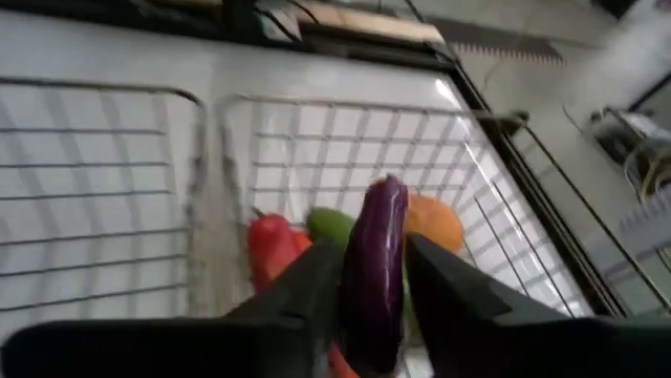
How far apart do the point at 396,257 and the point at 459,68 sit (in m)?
0.585

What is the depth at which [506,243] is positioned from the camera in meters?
0.391

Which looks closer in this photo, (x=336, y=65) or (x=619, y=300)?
(x=619, y=300)

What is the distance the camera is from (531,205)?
0.445 metres

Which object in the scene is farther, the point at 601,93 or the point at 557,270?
the point at 601,93

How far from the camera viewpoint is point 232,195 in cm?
32.5

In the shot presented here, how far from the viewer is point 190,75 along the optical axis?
0.423m

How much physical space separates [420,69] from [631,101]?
3346 mm

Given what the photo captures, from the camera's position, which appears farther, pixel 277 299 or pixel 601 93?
pixel 601 93

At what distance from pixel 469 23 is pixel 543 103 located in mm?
1034

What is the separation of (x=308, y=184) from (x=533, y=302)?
312 millimetres

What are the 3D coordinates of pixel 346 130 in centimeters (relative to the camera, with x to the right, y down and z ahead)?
(0.8, -7.8, 43.7)

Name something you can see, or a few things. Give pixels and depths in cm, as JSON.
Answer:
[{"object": "purple eggplant", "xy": [377, 251], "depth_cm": 8.9}]

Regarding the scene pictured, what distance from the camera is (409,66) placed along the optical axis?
0.571 m

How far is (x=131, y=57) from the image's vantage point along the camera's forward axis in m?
0.414

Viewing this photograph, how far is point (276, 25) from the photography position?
1.601 ft

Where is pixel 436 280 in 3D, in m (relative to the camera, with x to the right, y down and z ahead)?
(0.022, 0.020, 0.077)

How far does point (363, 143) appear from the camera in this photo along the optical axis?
0.430 metres
